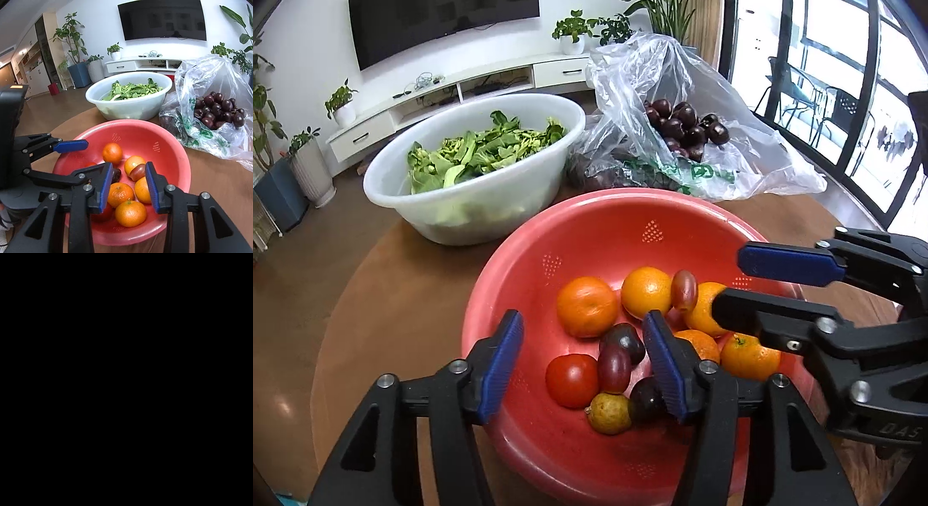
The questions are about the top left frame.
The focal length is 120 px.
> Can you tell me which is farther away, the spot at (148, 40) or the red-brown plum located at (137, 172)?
spot at (148, 40)
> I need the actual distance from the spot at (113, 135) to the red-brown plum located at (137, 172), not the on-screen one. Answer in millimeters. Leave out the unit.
93
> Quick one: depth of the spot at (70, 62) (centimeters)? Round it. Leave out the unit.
217
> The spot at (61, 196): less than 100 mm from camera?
yep
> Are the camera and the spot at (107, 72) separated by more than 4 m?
nope
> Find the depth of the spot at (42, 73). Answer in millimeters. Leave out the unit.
2578
